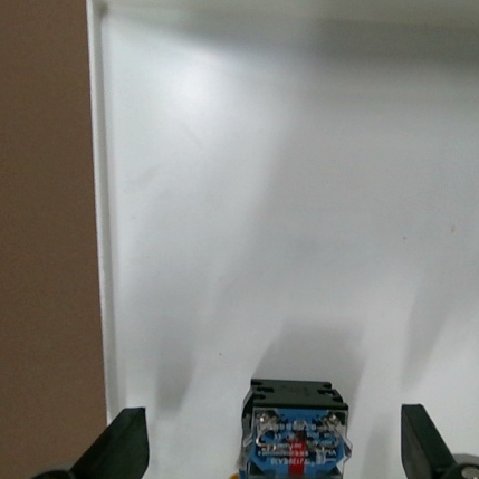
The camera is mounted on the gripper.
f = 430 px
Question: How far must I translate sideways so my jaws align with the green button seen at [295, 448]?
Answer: right: 0.8 cm

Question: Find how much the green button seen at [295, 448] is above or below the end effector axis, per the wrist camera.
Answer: down: 0.2 cm

